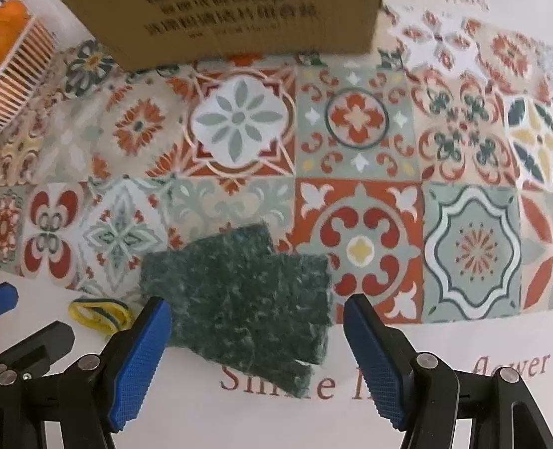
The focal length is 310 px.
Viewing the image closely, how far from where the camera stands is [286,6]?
0.177 meters

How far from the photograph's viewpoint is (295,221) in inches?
8.37

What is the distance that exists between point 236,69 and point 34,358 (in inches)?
9.99

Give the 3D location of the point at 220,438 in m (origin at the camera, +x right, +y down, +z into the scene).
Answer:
(-0.040, 0.164, 0.190)

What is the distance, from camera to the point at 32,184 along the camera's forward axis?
25.3cm

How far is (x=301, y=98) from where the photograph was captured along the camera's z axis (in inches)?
9.00

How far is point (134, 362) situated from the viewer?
79 mm

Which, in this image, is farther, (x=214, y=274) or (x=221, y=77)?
(x=221, y=77)

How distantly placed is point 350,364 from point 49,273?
0.896ft

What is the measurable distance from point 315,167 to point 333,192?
0.88 inches

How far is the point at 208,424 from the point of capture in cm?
19.3

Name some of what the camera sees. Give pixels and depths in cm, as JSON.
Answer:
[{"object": "dark green fuzzy cloth", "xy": [247, 295], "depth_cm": 17.9}]

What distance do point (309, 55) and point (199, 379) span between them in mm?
275

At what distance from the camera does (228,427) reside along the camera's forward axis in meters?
0.191

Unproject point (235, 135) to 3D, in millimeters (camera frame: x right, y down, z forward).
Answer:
(-31, -69, 229)

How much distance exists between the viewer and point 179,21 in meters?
0.189

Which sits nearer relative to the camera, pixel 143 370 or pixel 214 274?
pixel 143 370

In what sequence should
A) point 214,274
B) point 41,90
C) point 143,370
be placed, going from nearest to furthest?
point 143,370 → point 214,274 → point 41,90
